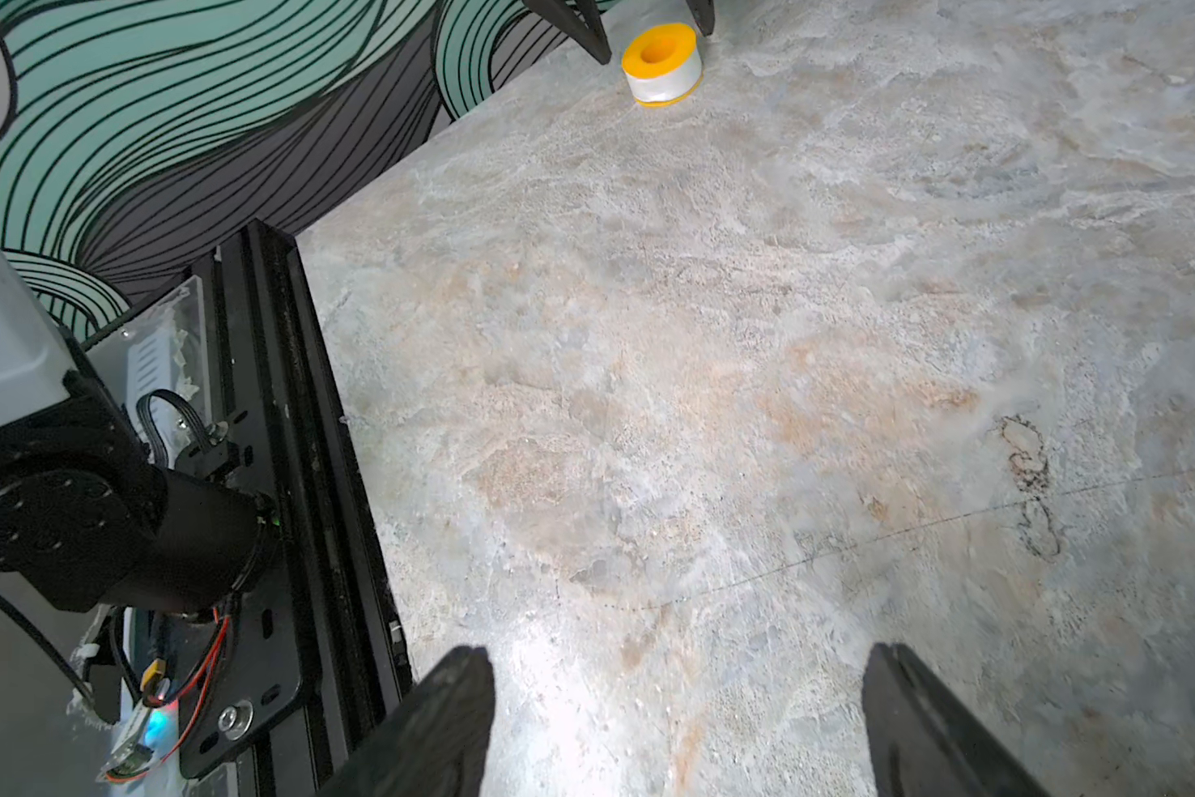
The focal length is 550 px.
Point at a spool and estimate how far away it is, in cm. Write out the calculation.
Pixel: (663, 67)
Opposite edges: (654, 27), (669, 104)
Apparent span = sqrt((669 - 654)^2 + (104 - 27)^2) = 78 px
Real span ≈ 6.1 cm
Depth = focal length * real span / apparent span = 550 * 6.1 / 78 = 43.0 cm
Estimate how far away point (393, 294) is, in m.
0.397
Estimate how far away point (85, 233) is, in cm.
44.1
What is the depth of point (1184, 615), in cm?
19.4
